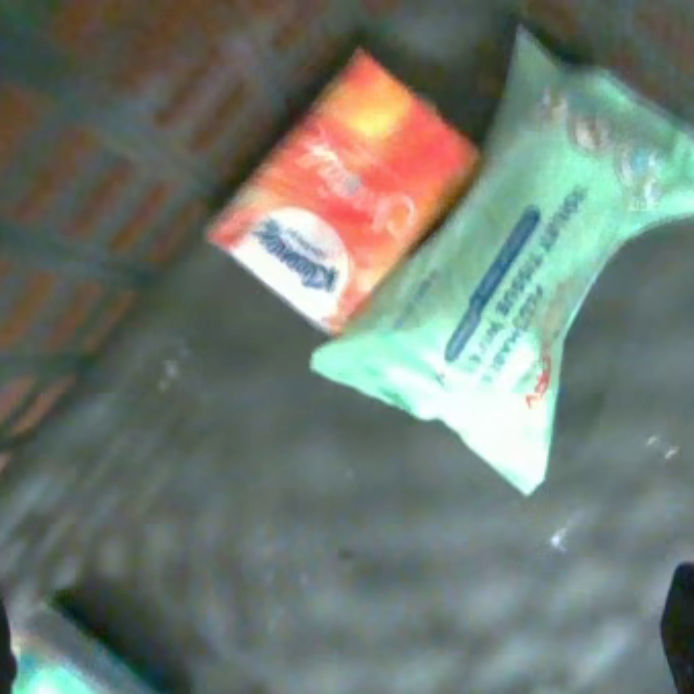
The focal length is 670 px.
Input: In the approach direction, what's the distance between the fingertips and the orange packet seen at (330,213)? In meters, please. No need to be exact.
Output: 0.14 m.
